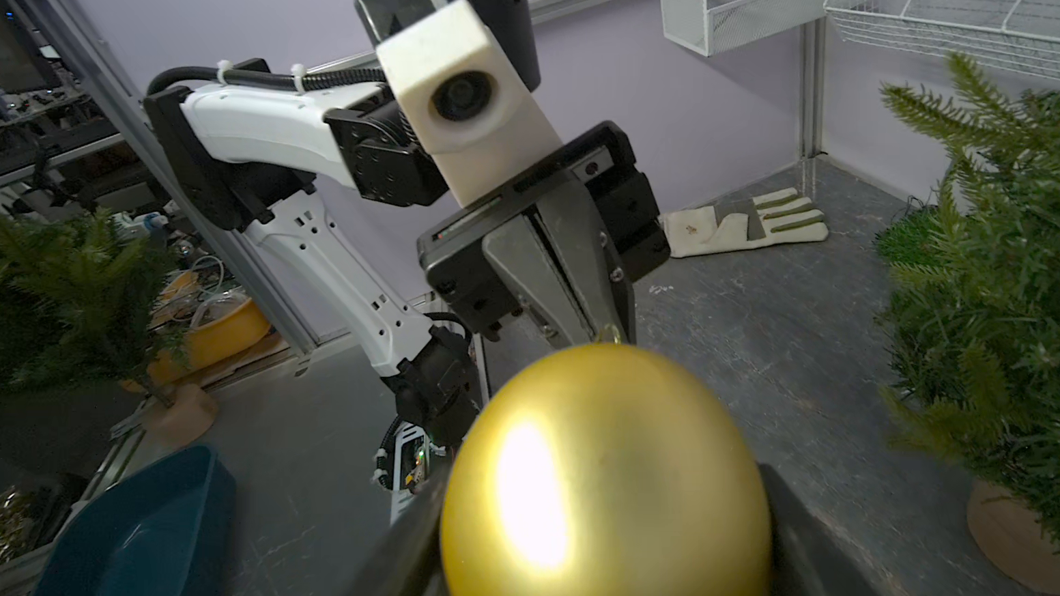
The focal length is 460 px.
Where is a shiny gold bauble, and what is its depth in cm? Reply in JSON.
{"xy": [605, 532], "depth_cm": 6.3}
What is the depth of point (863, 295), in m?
0.615
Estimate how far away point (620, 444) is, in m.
0.070
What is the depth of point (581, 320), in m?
0.146
